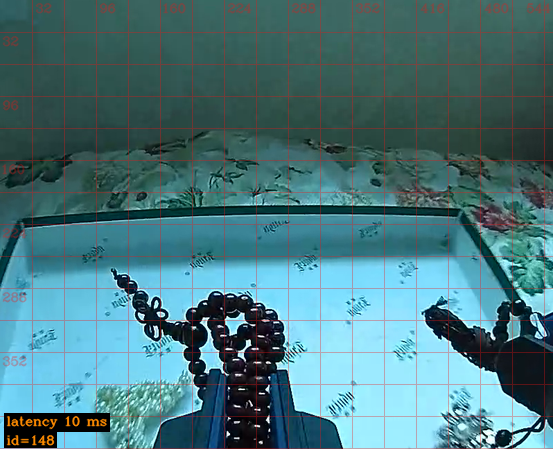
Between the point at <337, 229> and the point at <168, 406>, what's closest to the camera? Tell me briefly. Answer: The point at <168, 406> is closer.
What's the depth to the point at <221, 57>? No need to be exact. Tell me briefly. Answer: Somewhere near 46 cm.
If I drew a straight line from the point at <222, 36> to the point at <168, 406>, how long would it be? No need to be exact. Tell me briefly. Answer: 39 cm
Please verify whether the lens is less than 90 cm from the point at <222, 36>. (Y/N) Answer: Y.
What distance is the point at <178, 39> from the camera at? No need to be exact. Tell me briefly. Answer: 43 cm.
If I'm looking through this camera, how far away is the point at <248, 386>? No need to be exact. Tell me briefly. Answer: Close to 11 cm.
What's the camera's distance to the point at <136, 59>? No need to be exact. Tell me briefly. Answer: Roughly 43 cm from the viewpoint.
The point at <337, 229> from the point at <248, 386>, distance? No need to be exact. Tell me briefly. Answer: That's roughly 21 cm.
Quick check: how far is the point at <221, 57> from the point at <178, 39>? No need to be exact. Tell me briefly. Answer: Around 5 cm.
